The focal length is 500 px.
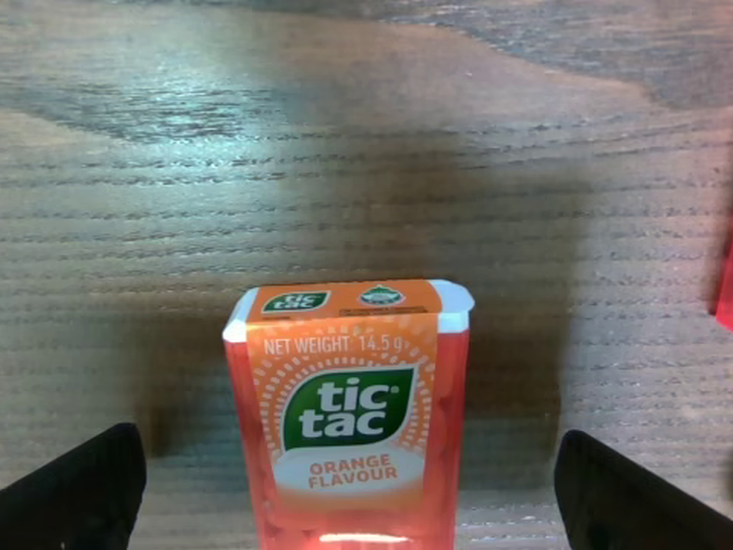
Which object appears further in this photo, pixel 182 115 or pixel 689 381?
pixel 689 381

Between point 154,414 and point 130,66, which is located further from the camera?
point 154,414

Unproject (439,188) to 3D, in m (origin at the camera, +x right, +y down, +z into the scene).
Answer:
(0.012, -0.014, 0.083)

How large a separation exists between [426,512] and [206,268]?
5.8cm

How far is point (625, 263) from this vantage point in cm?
8.9

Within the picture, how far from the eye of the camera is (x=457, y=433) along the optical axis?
0.274 ft

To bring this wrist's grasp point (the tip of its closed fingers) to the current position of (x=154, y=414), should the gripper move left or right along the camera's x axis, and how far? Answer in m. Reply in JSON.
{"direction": "left", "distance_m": 0.036}

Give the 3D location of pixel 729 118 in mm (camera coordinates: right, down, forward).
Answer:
(58, -25, 82)

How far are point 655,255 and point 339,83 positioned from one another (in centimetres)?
6.2

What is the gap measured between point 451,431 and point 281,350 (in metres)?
0.031

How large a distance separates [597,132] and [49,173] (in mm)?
90

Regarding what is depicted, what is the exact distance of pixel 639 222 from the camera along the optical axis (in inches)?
3.41

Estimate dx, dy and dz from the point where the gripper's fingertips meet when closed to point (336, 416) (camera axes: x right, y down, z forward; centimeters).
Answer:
(0.0, -1.3, -1.7)

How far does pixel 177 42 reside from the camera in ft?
0.241

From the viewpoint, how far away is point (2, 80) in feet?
0.240

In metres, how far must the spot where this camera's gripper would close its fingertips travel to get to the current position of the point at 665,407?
0.064

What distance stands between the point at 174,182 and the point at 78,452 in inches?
1.90

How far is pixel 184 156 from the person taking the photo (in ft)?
0.259

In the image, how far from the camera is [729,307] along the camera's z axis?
92 millimetres

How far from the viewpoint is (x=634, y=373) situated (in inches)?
3.80

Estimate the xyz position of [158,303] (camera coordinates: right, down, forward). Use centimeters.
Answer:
(-3.7, 0.5, 8.7)

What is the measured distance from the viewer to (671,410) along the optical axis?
10.0cm

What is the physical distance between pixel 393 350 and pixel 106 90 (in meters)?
0.060

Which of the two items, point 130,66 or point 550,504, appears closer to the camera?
point 130,66
